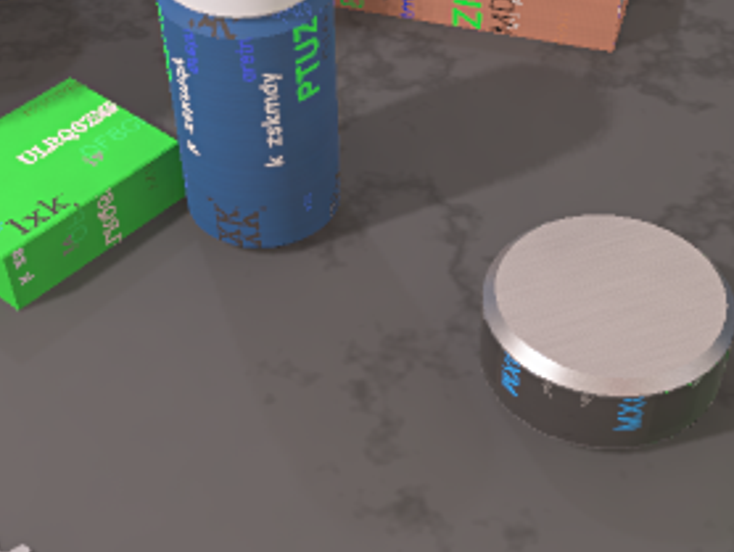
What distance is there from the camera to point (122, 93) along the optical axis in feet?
1.881

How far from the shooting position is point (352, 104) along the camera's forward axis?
0.566 m

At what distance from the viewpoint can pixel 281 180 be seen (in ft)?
1.550

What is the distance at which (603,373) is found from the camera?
407 mm

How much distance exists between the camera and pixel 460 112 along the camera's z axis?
22.10 inches

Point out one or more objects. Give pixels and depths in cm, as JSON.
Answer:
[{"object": "box", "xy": [43, 191], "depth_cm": 48.5}, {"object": "jar", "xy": [252, 67], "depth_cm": 43.6}]
